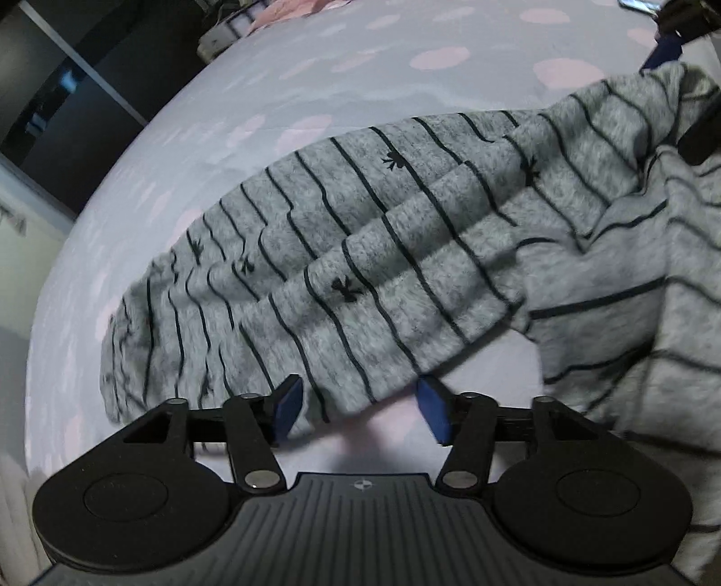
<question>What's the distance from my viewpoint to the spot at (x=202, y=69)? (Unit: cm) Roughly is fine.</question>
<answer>167 cm</answer>
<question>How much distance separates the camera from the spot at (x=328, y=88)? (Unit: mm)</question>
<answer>362 mm</answer>
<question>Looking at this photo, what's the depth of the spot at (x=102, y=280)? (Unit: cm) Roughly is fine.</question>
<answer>45 cm</answer>
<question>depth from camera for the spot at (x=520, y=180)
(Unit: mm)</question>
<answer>165 mm</answer>
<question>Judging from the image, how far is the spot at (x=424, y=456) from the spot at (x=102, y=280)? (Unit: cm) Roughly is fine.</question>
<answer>57 cm</answer>
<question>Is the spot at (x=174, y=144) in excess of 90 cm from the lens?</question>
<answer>no</answer>
